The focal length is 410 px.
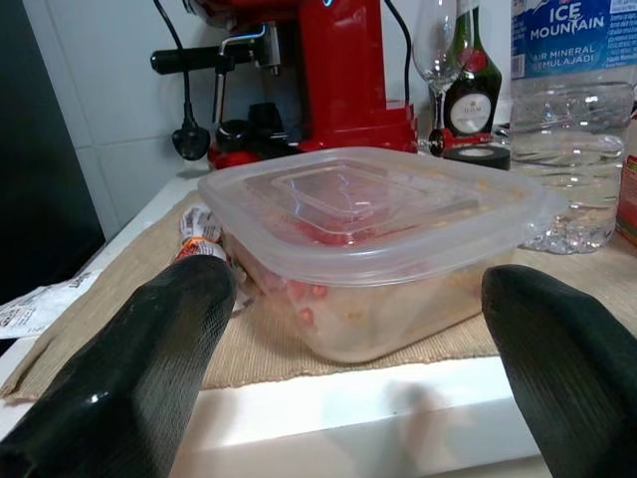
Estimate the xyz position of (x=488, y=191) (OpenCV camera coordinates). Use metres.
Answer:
(0.080, -0.024, 0.195)

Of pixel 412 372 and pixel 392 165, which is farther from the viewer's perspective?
pixel 392 165

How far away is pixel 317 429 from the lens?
146mm

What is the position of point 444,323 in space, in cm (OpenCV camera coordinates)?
(5.2, 3.5, 17.2)

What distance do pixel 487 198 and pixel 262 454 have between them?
14.6cm

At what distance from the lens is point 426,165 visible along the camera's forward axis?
242 mm

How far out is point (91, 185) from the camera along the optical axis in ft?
2.082

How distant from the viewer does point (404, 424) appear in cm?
14.8

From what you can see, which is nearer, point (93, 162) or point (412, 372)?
point (412, 372)

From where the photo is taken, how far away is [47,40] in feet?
1.844

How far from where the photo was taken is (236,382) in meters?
0.165

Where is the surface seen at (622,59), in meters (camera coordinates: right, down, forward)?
(0.149, -0.091, 0.199)

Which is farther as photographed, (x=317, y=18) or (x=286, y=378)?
(x=317, y=18)

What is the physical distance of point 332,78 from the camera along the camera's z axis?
44.8cm

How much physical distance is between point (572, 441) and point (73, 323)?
0.228 meters

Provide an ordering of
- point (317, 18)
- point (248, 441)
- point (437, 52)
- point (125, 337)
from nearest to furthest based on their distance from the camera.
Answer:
point (125, 337) < point (248, 441) < point (317, 18) < point (437, 52)

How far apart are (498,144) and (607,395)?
50.3cm

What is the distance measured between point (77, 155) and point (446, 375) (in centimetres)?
65.0

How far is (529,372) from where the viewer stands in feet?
0.264

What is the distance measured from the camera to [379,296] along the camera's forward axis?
0.142 metres

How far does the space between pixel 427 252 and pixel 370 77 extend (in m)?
0.369

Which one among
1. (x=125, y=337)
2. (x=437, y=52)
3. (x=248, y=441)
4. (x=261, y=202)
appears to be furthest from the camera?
(x=437, y=52)

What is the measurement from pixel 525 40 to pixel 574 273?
0.426ft
